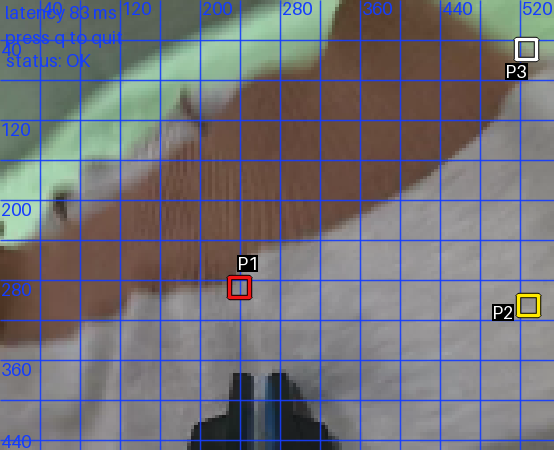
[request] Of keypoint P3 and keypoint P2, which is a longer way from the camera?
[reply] Keypoint P3.
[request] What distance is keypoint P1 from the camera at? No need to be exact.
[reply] Approximately 152 mm.
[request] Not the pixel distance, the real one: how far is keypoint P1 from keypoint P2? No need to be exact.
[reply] Approximately 97 mm.
